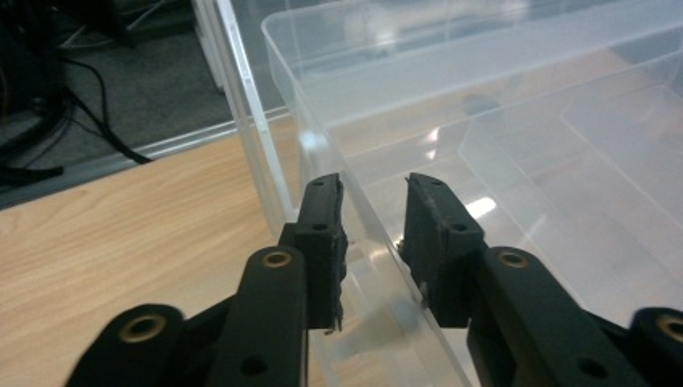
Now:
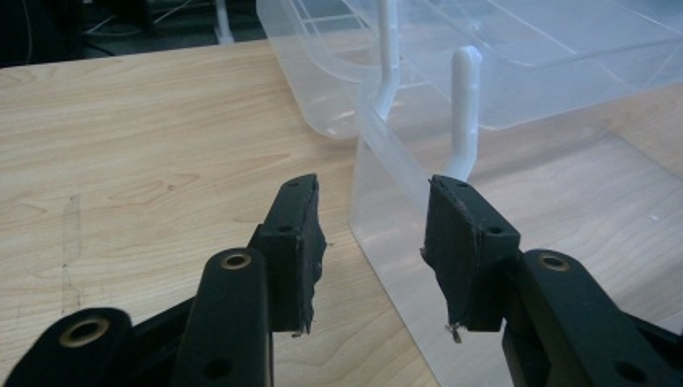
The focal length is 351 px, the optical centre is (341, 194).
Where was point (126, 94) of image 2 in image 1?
[95, 242]
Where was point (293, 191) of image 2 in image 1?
on the gripper
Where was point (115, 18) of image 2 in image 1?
[88, 26]
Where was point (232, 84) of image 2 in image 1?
[205, 211]
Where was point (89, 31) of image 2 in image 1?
[63, 44]
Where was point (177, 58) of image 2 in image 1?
[145, 179]
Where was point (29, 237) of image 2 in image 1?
out of view
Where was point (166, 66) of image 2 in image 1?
[134, 193]
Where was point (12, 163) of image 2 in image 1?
out of view
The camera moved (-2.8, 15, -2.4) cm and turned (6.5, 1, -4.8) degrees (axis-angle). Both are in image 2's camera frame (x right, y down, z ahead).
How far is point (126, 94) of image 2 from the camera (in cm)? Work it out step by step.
In image 1: (95, 242)
Lens distortion: small
Without the rotation = (95, 242) rotated by (-6.5, -1, 4.8) degrees = (76, 262)
Parallax in y = 262 - 94 = 168 px
Pixels from centre = 262 - 194 = 68 px
Depth = (focal length * move down - pixels from centre * move ahead) / parallax = (351 * 15 - 68 * (-2.4)) / 168 = (5265 - (-163.2)) / 168 = 5428.2 / 168 = 32.3 cm
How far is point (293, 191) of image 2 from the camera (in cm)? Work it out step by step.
In image 1: it moves with the camera, so can't triangulate
Depth by eye ~ 9.9 cm
